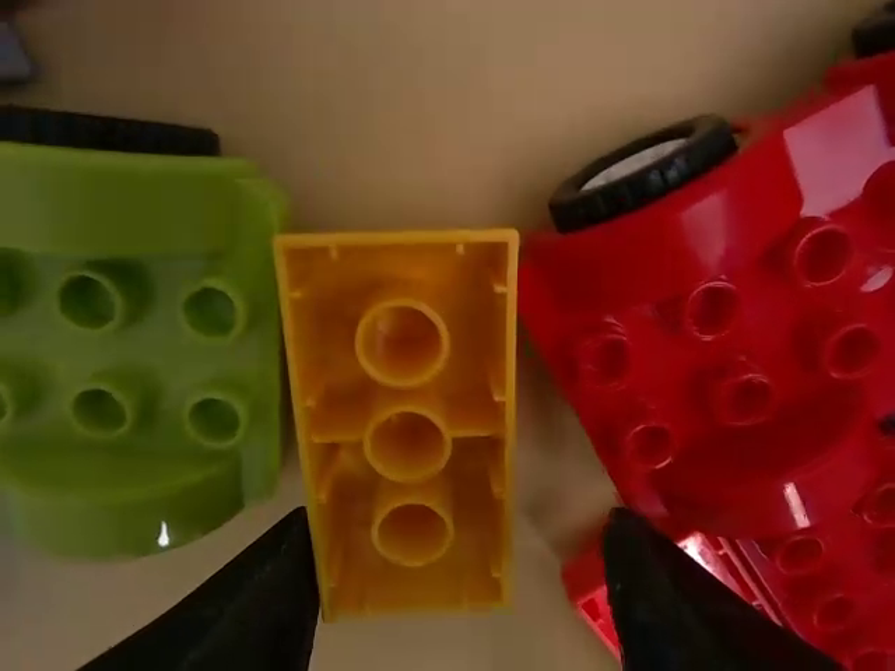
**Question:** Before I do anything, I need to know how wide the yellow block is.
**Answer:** The yellow block: about 0.033 m.

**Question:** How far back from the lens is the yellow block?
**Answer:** That's 0.089 m.

